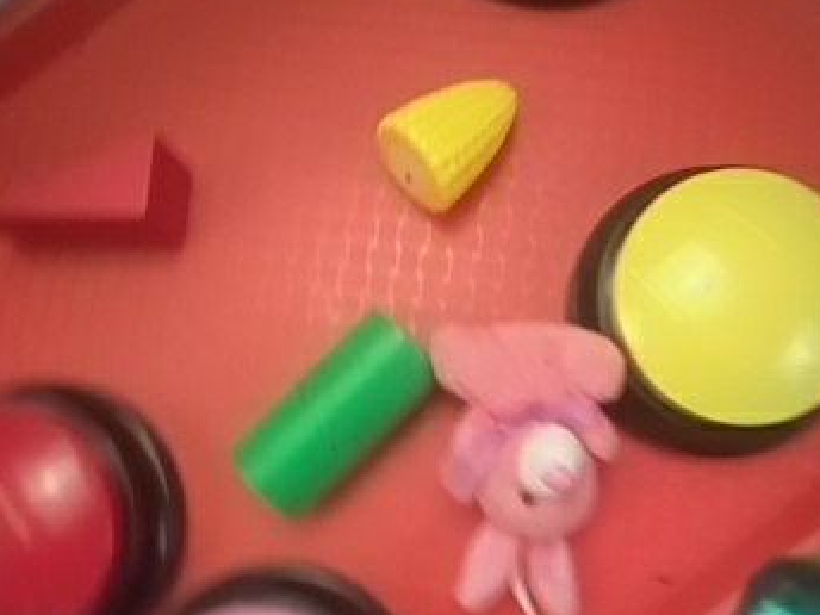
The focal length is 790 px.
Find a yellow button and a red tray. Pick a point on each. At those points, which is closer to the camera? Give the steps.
Yellow button: pixel (740, 284), depth ≈ 21.5 cm
Red tray: pixel (268, 5), depth ≈ 26.8 cm
Compare the depths: 21.5 < 26.8
Closer to the camera: yellow button
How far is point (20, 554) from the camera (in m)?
0.220
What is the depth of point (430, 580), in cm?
24.5
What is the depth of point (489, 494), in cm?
23.2
